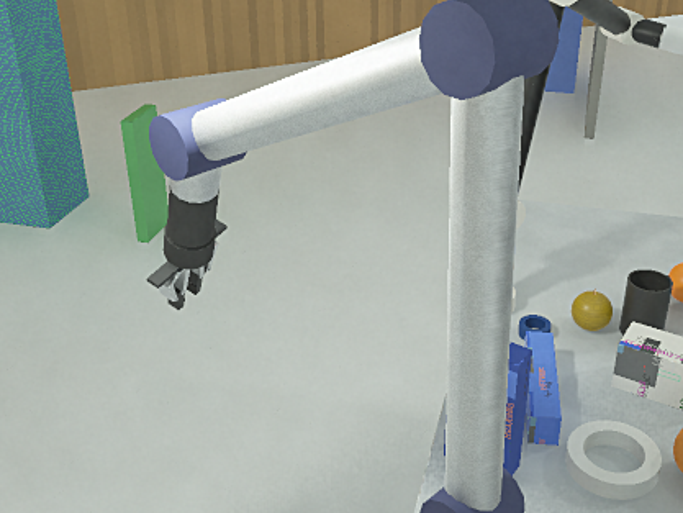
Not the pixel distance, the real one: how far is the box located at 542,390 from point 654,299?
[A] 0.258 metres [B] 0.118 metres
[A]
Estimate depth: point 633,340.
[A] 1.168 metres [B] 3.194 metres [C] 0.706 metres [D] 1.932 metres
[A]
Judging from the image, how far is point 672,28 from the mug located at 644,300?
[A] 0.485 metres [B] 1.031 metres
[A]
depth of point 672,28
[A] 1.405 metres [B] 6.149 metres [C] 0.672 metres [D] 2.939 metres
[A]
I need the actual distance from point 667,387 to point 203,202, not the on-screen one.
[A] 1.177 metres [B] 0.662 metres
[B]
